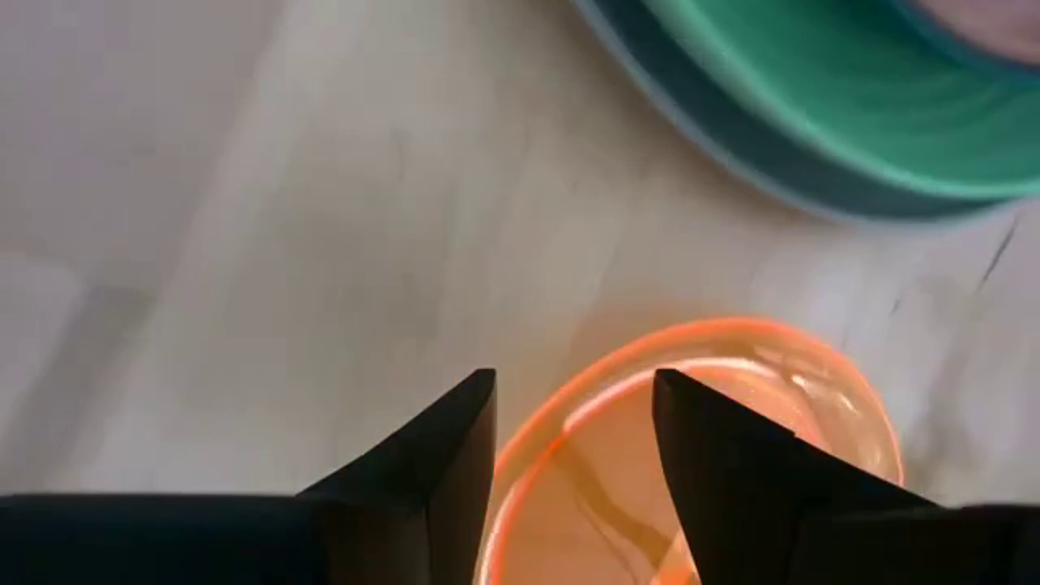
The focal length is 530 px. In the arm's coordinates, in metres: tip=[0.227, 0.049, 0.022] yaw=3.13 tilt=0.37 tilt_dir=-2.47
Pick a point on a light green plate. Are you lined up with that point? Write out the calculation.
Light green plate: pixel (944, 112)
Spot straight below the gripper: (524, 353)
Error right in the picture ≈ 0.133 m
Error up in the picture ≈ 0.070 m
Picture right, in the arm's axes = (cos(yaw), sin(yaw)) = (cos(3.13), sin(3.13)) = (-1.000, 0.012)
Picture up, in the arm's axes = (-sin(yaw), cos(yaw)) = (-0.012, -1.000)
Move = error right · picture right + error up · picture up = 0.133 · (-1.000, 0.012) + 0.070 · (-0.012, -1.000) = (-0.134, -0.068) m
Goal = tip + move = (0.227, 0.049) + (-0.134, -0.068) = (0.093, -0.019) m
Distance to move = √((-0.134)² + (-0.068)²) = 0.150 m
Lined up (within 0.02 m)? 0.150 ≥ 0.02, so no
